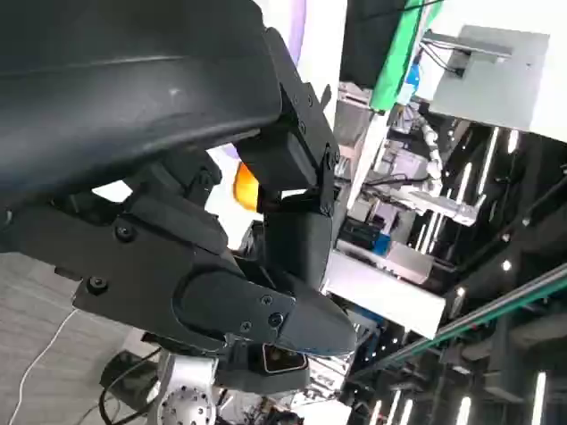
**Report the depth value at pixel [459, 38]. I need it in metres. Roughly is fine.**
The camera is 1.3 m from pixel [459, 38].

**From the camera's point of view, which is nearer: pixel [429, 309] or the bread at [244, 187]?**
The bread at [244, 187] is the nearer one.

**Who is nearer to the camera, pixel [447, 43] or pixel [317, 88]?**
Pretty sure it's pixel [317, 88].

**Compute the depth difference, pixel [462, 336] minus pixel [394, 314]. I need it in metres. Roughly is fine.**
1.1 m more distance.

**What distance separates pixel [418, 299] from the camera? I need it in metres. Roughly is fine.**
Pixel [418, 299] sits about 3.1 m away.

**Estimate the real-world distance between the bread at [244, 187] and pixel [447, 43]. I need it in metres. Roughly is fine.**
Roughly 1.3 m in a straight line.

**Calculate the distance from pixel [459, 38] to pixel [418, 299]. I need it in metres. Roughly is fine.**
Best guess: 2.3 m.

